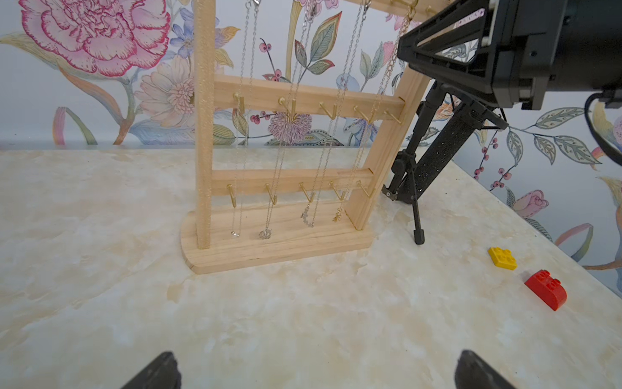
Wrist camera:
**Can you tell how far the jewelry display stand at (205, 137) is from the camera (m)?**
0.240m

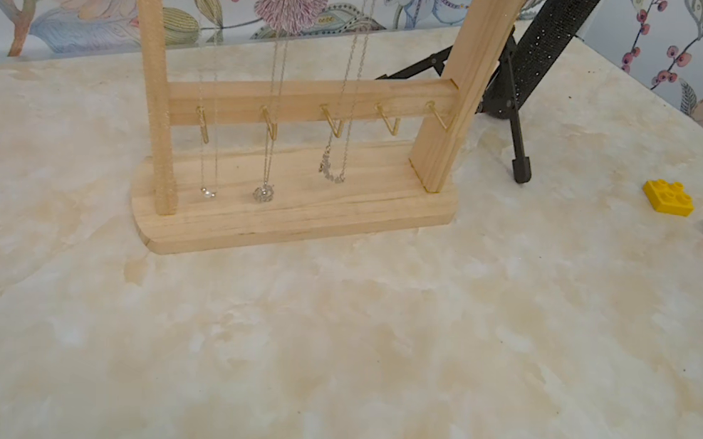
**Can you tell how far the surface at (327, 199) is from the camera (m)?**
0.365m

